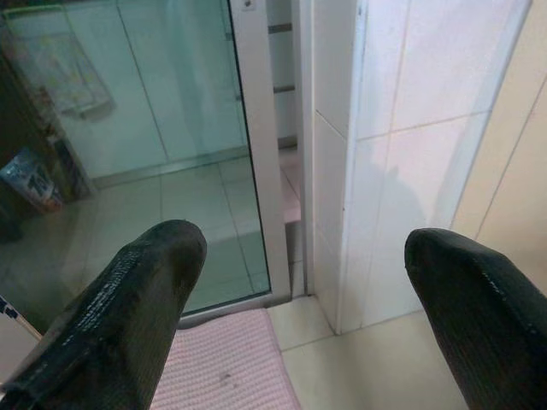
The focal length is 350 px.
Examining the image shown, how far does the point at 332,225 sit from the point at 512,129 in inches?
12.07

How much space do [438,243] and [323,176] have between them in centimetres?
49.6

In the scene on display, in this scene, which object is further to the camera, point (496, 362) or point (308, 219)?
point (308, 219)

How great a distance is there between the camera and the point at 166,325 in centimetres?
7.6

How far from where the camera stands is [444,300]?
8.0cm

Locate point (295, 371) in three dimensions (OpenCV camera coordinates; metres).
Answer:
(0.043, 0.362, 0.755)

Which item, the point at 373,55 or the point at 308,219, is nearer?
the point at 373,55

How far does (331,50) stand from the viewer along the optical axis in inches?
17.09

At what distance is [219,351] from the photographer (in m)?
0.774

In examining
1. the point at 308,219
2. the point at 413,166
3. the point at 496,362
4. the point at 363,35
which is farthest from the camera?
the point at 308,219

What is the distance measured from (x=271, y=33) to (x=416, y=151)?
27.4cm

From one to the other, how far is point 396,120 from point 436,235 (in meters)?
0.415

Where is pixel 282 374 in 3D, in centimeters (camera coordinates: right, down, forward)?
(1.4, 36.5, 74.5)

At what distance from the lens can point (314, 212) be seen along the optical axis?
27.24 inches

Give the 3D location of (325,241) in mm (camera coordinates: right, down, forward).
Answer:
(98, 70, 686)

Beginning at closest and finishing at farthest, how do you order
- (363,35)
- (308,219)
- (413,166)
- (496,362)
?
(496,362)
(363,35)
(413,166)
(308,219)

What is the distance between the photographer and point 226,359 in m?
0.763

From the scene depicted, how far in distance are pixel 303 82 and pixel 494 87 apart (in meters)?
0.267

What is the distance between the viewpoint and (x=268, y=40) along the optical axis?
0.475m

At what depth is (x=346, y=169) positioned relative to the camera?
49.9cm

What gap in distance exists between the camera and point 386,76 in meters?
0.422

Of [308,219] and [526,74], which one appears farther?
[308,219]

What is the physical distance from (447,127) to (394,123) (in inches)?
3.65
